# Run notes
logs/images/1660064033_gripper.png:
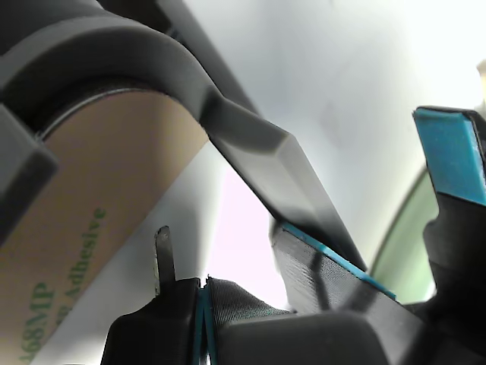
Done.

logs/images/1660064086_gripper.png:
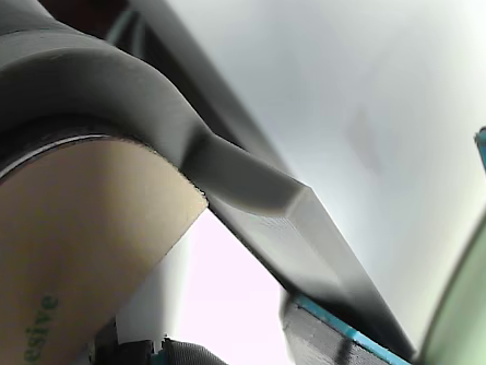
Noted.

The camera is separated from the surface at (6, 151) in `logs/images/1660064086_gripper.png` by ninety-five millimetres.
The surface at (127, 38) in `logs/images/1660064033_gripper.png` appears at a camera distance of ninety-three millimetres.
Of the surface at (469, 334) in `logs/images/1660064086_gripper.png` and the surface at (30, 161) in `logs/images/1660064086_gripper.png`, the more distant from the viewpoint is the surface at (469, 334) in `logs/images/1660064086_gripper.png`.
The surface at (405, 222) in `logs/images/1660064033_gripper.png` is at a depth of five hundred thirty-seven millimetres.
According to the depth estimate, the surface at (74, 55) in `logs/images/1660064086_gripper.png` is one hundred millimetres from the camera.
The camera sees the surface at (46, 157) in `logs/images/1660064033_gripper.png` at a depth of sixty-eight millimetres.
